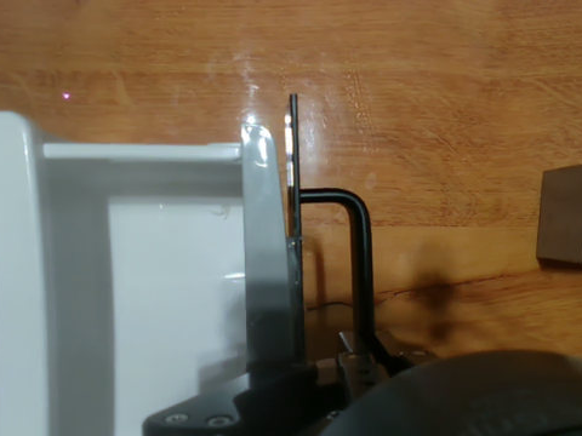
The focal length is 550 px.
Please compare the spot at [50, 338] and the spot at [572, 323] and say which is nearer to the camera.

The spot at [50, 338].

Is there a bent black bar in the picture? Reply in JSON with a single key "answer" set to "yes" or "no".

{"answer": "yes"}

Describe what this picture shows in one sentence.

A gripper reaches in from the bottom edge beside a white, drawer-like container and a bent black bar, over a brown wooden surface with part of a brown object at the right edge.

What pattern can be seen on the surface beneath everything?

Wood grain

For this image, determine the depth of the spot at [72, 115]. (in millimeters)

Approx. 362 mm.

I'm trying to tell which is farther from the camera, the desk @ [120, 55] or the drawer @ [175, 279].

The desk.

